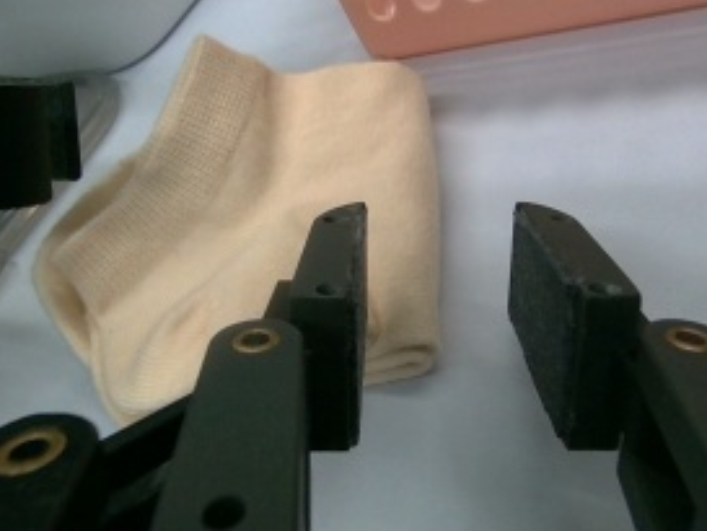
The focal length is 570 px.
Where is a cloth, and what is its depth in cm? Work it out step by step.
Location: (273, 148)
Opposite edges: (43, 249), (437, 186)
Span in pixels = sqrt((437 - 43)^2 + (249 - 186)^2) = 399 px
Real span ≈ 9.5 cm
Depth = focal length * real span / span in pixels = 570 * 9.5 / 399 = 13.6 cm
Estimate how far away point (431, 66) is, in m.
0.182
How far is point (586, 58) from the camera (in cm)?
15.8
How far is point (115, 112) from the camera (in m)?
0.242
